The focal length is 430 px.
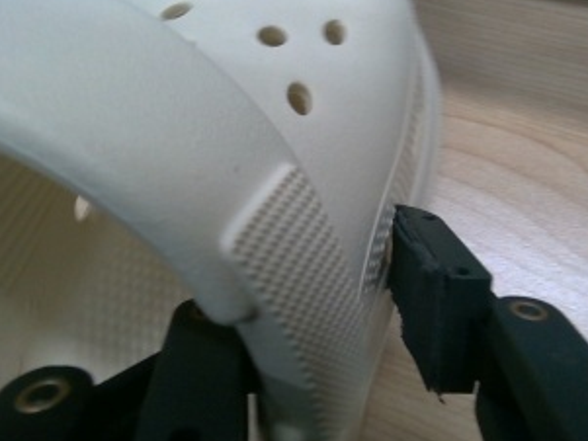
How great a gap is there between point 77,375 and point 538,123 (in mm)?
156

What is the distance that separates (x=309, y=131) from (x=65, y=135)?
0.149 ft

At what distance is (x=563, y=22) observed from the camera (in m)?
0.16

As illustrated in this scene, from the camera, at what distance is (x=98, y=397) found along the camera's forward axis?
0.06 meters

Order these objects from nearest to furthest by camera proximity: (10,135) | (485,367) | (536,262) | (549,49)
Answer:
(10,135) → (485,367) → (536,262) → (549,49)

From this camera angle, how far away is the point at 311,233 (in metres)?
0.06

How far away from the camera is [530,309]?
7.0 centimetres

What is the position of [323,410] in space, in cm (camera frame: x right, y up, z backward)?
(0.5, -3.2, -7.2)

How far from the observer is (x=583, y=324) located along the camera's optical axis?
0.404 feet

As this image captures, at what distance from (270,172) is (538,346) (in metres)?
0.05

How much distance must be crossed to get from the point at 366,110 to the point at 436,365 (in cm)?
5.2

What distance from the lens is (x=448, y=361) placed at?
7.4 cm

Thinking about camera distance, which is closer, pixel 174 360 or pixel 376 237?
pixel 174 360

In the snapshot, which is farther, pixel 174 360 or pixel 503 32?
pixel 503 32

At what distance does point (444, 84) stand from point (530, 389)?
5.16 inches

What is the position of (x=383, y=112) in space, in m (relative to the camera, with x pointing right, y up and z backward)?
(0.020, 0.024, -0.092)

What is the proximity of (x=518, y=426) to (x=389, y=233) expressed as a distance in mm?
42

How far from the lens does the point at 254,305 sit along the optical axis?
60mm

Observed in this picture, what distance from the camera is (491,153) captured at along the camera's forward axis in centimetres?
14.7

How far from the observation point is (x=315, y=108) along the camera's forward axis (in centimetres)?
8.4

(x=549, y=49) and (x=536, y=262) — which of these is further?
(x=549, y=49)

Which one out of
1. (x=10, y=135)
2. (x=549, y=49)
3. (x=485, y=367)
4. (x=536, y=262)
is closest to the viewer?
(x=10, y=135)

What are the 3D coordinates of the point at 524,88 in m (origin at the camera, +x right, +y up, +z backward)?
(0.085, 0.048, -0.152)
